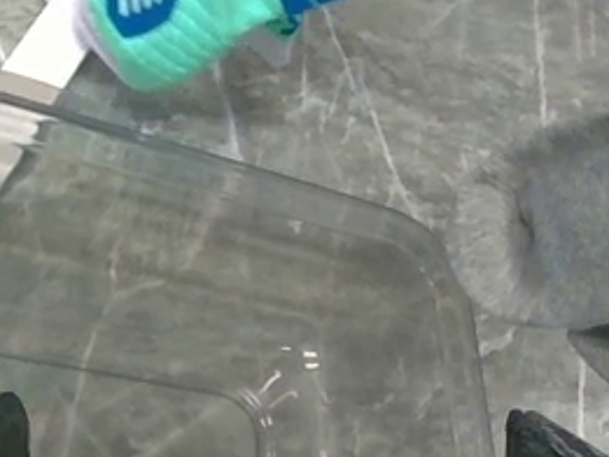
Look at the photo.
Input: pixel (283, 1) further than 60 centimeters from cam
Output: no
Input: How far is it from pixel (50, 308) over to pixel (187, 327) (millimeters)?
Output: About 68 millimeters apart.
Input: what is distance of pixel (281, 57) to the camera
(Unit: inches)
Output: 23.0 inches.
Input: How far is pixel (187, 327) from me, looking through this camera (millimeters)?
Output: Its depth is about 450 millimeters.
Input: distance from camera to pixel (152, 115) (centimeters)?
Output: Roughly 50.9 centimeters.
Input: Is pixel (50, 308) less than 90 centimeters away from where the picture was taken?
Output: yes
